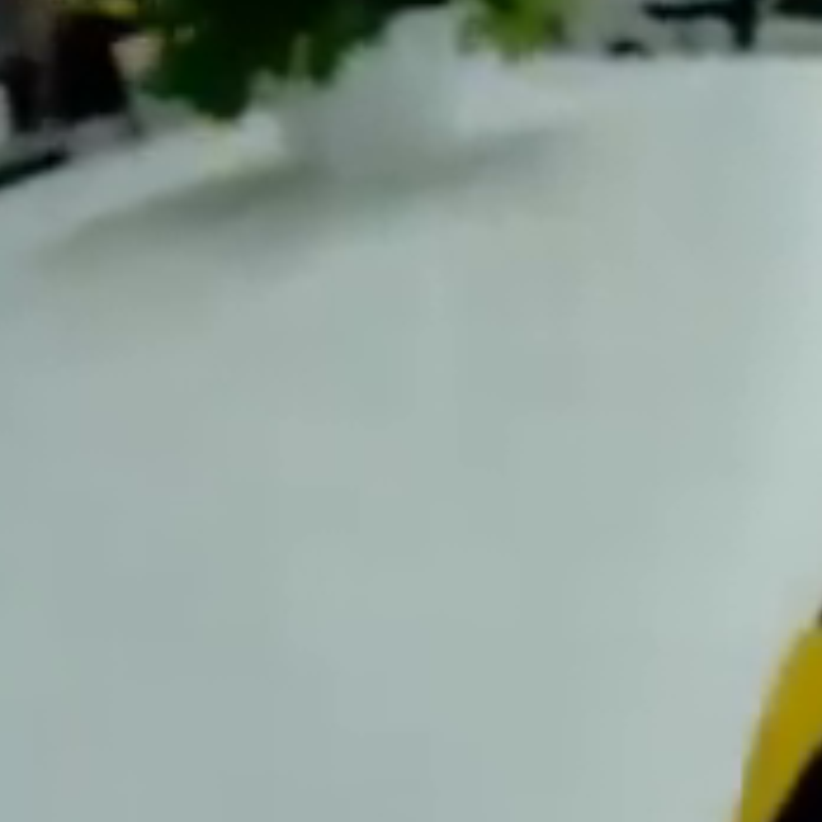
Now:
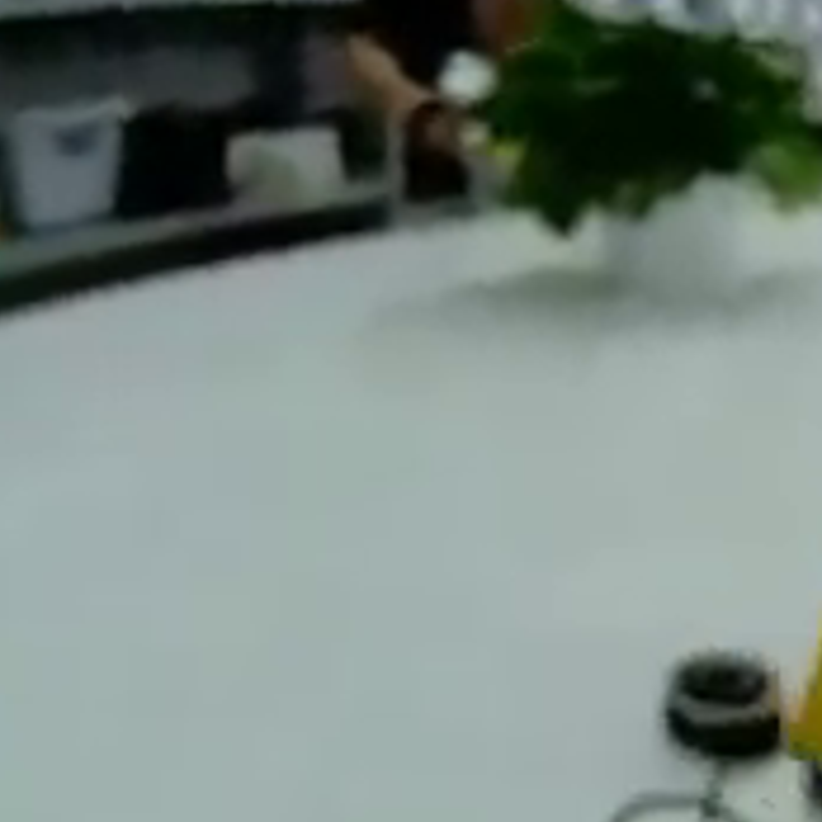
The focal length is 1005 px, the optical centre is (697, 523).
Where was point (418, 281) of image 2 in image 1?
[75, 212]
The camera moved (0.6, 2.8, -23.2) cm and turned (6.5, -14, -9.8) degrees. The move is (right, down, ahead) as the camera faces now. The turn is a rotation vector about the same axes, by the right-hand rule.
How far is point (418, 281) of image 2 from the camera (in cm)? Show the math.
Same point in image 1: (75, 212)
Lens distortion: too large to triangulate
Depth ≈ 105.7 cm
